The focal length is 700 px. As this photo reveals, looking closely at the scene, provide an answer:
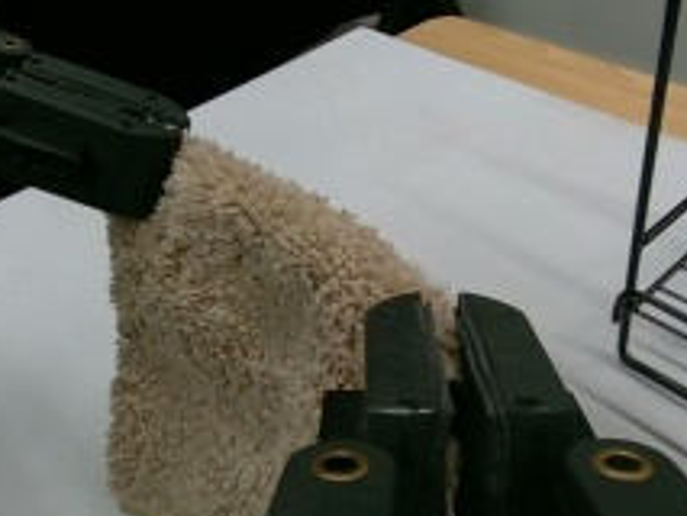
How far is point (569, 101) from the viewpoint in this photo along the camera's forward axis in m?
0.479

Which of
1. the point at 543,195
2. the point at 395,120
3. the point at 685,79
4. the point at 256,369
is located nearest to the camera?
the point at 256,369

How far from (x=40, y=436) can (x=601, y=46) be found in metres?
1.573

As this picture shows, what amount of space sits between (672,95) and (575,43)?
1.252 m

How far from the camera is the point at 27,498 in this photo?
0.297 metres

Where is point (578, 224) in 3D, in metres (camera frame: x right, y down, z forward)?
(0.130, -0.018, 0.380)

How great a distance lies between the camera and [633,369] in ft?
0.978

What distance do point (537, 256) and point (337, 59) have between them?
0.288 metres

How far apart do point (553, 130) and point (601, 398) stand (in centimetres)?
21.8

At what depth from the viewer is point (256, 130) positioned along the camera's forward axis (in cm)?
51.1

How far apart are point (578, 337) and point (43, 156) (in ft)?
0.805

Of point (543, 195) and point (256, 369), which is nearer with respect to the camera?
point (256, 369)

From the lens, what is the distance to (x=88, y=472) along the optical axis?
0.303m

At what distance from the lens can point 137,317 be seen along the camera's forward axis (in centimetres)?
18.1

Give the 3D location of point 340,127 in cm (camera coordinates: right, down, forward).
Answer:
(-0.1, -9.0, 49.7)

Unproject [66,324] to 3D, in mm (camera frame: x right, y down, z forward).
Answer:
(-148, 36, 380)

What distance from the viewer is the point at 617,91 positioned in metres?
0.514

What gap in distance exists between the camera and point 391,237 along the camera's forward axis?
0.395m

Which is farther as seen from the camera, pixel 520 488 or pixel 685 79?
pixel 685 79

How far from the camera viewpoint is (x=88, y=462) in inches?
12.07

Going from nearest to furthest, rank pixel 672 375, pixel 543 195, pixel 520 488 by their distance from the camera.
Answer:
pixel 520 488 → pixel 672 375 → pixel 543 195

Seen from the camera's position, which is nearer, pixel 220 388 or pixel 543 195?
pixel 220 388

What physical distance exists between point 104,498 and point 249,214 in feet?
0.633
